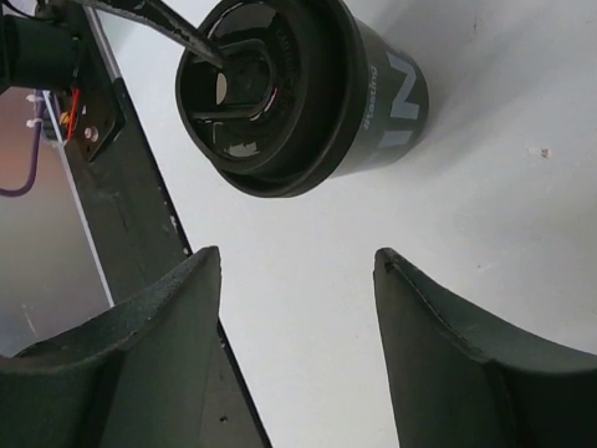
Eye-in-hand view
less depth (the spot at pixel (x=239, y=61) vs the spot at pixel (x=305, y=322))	the spot at pixel (x=239, y=61)
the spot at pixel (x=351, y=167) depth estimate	197mm
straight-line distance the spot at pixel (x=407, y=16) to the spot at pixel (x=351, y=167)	108mm
